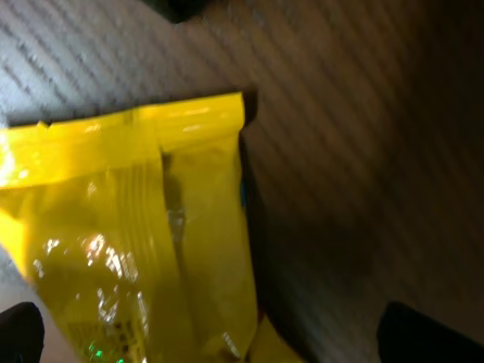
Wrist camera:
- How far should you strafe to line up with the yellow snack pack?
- Left 0.024 m
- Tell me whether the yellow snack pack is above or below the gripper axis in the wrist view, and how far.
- Up 0.036 m
